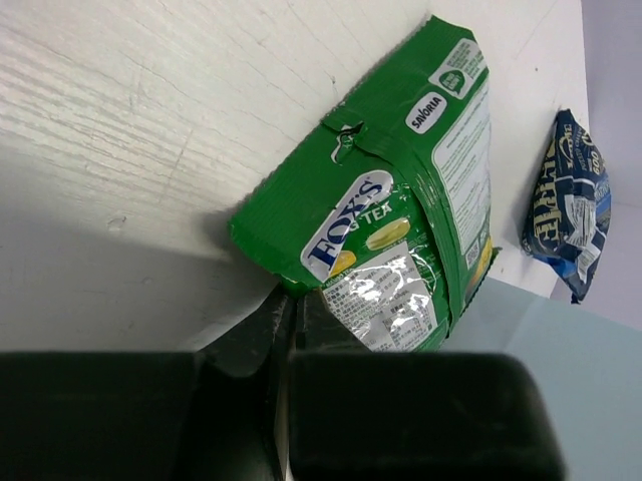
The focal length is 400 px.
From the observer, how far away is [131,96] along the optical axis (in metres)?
0.095

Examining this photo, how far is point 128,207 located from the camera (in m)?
0.103

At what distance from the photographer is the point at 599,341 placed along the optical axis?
0.756ft

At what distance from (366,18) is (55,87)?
0.359 ft

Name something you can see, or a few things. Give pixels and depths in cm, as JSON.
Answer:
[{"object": "green packet", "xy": [401, 200], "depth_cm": 13.8}]

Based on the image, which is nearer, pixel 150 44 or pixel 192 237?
pixel 150 44

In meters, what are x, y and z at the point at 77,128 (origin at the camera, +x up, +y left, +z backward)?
(0.026, 0.054, -0.089)

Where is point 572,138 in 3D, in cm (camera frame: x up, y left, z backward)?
(9.8, -23.9, -36.0)

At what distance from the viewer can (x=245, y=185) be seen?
0.128m

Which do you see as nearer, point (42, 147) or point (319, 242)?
point (42, 147)

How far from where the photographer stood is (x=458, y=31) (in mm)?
161

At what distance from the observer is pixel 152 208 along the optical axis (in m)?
0.108

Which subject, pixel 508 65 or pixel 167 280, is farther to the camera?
pixel 508 65

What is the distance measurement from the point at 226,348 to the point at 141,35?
2.96 inches

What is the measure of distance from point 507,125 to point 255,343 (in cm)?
27.2

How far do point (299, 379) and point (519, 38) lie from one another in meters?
0.295

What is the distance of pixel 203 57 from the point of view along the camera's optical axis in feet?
0.344

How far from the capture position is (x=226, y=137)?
118 mm
